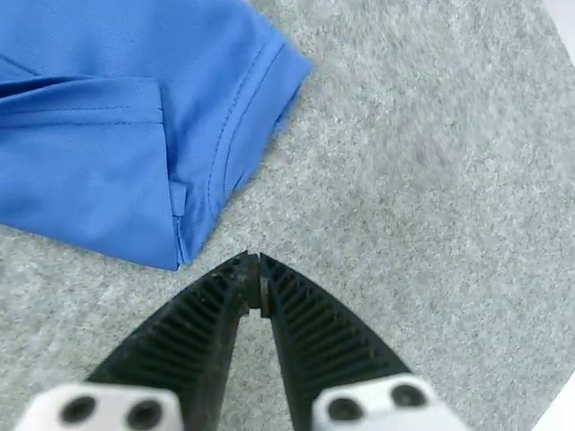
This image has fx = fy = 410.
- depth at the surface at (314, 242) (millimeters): 242
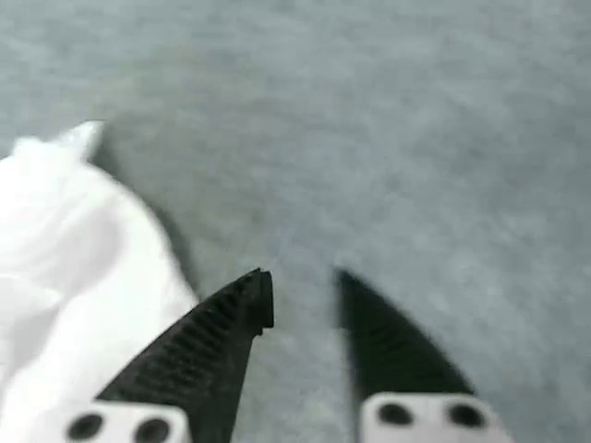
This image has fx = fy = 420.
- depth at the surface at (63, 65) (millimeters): 223
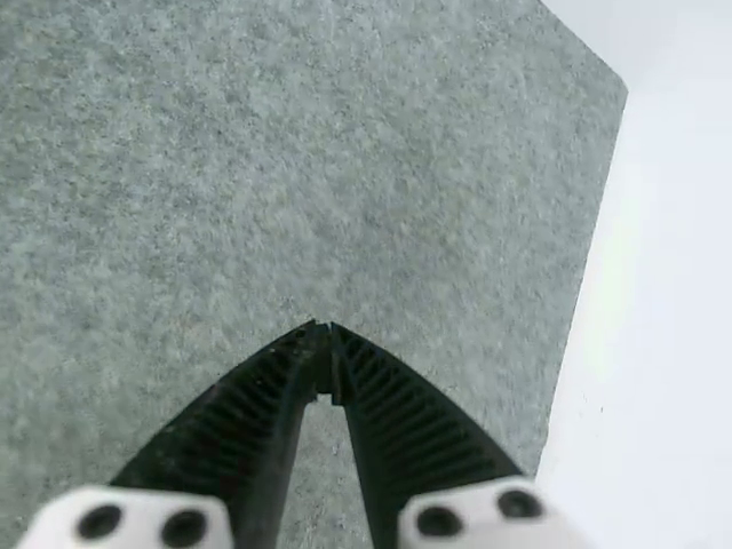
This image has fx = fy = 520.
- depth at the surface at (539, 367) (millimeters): 383
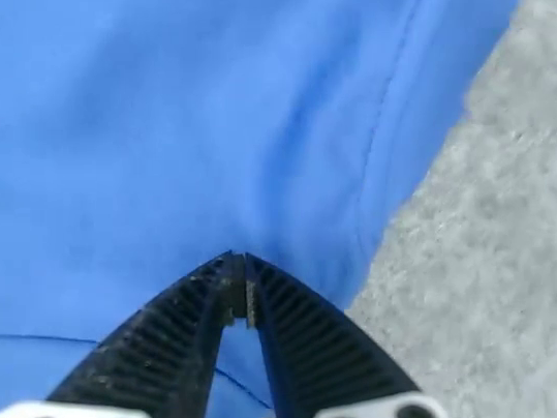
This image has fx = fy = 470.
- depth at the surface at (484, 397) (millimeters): 178
